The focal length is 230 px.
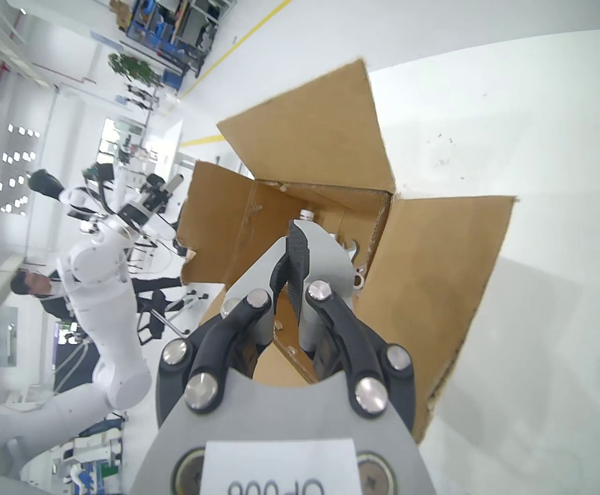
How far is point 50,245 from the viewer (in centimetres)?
548.3

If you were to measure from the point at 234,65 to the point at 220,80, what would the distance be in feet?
1.514

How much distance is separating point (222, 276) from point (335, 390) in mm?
431

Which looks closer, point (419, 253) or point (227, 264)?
point (419, 253)

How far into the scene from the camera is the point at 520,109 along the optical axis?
0.862 feet

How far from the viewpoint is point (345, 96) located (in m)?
0.175

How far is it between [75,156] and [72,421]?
7928 millimetres

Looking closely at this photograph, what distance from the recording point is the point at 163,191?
0.485m

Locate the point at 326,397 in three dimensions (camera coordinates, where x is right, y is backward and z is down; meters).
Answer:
(0.010, -0.058, 0.041)

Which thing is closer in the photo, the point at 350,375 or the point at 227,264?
the point at 350,375

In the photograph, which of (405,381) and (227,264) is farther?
(227,264)

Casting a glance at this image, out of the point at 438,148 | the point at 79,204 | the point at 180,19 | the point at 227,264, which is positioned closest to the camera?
the point at 438,148

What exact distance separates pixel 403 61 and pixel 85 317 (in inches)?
62.58

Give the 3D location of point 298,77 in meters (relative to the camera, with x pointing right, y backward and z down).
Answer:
(0.073, -1.756, -1.314)

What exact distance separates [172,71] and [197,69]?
125.0cm

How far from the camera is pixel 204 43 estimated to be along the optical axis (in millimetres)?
4221

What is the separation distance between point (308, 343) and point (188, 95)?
6.029 metres

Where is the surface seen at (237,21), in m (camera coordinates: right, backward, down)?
(-0.772, -3.185, -3.309)

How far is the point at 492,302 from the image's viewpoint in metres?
0.262

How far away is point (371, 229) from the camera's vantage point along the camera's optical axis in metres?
0.410

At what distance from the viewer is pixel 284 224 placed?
0.521 metres

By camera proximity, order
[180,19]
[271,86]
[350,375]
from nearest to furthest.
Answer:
[350,375], [271,86], [180,19]

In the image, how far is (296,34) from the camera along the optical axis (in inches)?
74.66
